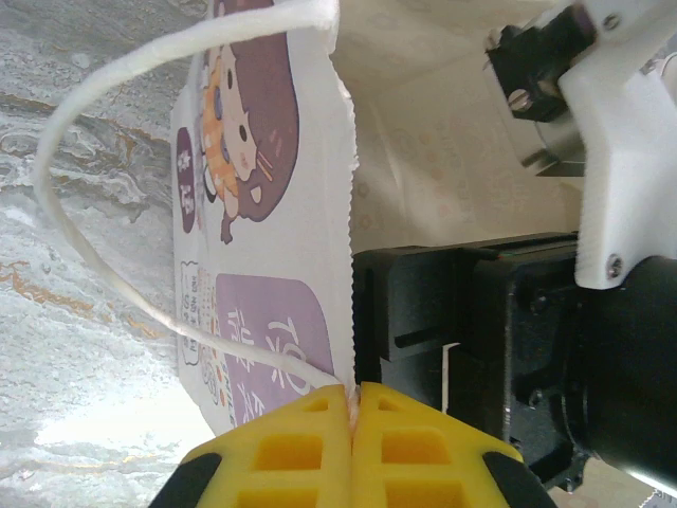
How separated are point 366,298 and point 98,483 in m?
0.314

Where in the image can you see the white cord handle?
[65,228]

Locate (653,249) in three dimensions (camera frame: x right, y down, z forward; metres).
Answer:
(0.078, -0.001, 0.104)

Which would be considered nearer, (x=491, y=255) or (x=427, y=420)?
(x=427, y=420)

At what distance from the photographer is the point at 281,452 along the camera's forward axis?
72 millimetres

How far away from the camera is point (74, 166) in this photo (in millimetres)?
288

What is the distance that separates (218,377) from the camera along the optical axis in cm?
19.7

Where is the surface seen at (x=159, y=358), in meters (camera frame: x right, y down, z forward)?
(-0.142, 0.079, 0.317)

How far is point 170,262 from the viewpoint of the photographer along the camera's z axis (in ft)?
1.044

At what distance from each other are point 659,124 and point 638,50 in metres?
0.020

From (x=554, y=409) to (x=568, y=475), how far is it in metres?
0.021

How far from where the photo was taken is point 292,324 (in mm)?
112

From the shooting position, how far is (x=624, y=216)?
3.76 inches

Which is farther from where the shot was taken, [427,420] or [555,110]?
[555,110]

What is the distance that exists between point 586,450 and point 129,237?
304mm

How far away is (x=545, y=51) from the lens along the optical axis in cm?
10.5

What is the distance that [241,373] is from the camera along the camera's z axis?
0.520 feet

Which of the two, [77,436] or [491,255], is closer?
[491,255]
